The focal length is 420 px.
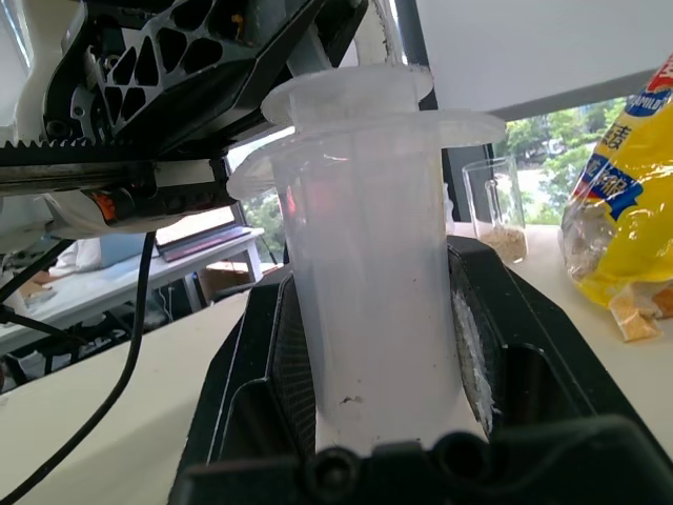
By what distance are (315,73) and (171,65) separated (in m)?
0.029

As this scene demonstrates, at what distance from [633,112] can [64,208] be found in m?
0.344

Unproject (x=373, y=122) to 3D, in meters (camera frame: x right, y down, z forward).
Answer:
(0.008, -0.023, 0.074)

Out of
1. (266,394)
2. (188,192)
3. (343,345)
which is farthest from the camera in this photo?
(188,192)

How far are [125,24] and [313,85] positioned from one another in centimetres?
5.1

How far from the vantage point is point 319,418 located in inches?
3.60

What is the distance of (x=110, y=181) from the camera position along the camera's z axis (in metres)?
0.111

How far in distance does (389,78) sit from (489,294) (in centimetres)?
4.3

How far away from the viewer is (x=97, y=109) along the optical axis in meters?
0.106

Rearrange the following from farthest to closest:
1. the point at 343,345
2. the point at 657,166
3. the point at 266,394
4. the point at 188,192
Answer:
the point at 657,166 > the point at 188,192 > the point at 343,345 > the point at 266,394

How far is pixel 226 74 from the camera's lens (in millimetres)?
78

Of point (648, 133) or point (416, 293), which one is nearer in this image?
point (416, 293)

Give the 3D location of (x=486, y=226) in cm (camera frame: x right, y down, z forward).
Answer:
(16.5, -2.7, 44.0)

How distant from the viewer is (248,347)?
68 mm

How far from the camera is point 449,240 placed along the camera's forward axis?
0.092 metres

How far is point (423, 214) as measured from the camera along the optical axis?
7.9 cm

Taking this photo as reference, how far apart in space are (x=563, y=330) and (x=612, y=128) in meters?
0.309

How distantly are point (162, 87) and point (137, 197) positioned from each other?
4.2 centimetres

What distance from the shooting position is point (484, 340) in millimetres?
66

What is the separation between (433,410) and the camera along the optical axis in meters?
0.086

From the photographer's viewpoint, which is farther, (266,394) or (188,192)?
(188,192)

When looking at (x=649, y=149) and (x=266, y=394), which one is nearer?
(x=266, y=394)

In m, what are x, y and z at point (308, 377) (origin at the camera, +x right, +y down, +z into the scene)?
(-0.005, 0.026, 0.087)
